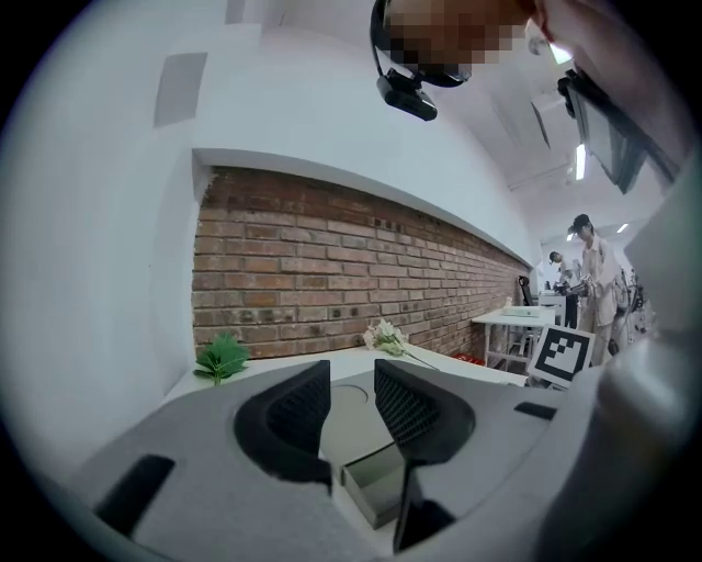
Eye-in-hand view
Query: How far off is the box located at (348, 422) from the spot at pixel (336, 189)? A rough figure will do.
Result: 31 inches
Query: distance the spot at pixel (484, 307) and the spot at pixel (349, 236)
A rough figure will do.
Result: 57 inches
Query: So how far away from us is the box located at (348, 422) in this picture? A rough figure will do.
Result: 8 inches
